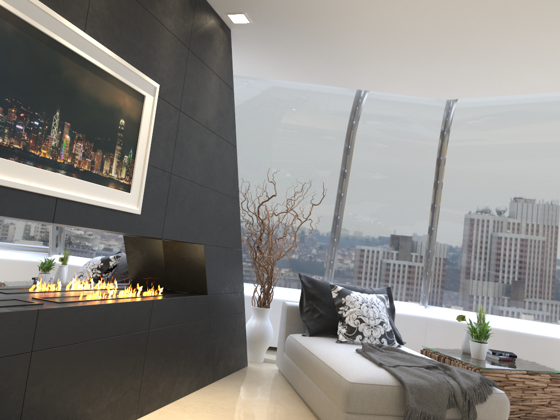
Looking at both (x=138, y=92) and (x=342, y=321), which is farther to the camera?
(x=342, y=321)

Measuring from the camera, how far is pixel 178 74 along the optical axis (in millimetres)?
3214

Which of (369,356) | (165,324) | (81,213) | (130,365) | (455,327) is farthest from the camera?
(455,327)

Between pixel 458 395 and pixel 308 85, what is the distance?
3768 mm

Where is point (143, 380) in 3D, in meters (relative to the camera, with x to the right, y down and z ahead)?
(-0.88, 1.10, 3.12)

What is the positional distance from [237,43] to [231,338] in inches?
103

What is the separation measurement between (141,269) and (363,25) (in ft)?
8.09

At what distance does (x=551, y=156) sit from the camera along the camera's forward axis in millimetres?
5458

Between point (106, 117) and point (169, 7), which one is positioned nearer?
point (106, 117)

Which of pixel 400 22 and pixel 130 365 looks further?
pixel 400 22

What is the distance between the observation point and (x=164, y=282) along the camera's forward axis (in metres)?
3.98

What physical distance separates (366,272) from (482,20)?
12.2 feet

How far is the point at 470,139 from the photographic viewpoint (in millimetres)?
5861

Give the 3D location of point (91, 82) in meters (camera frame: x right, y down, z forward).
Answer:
(-0.95, -0.64, 2.44)

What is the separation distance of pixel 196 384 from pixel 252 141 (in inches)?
125

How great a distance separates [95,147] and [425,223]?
472 cm

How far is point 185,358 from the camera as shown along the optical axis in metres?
3.63

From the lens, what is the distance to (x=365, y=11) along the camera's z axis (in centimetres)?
340

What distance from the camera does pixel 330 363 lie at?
11.4 ft

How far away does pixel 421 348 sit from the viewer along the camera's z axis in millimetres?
5882

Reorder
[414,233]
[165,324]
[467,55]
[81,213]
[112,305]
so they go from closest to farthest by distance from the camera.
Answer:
[81,213] < [112,305] < [165,324] < [467,55] < [414,233]

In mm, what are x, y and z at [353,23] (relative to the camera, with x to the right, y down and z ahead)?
(543, -1379, 3580)

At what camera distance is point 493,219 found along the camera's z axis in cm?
587
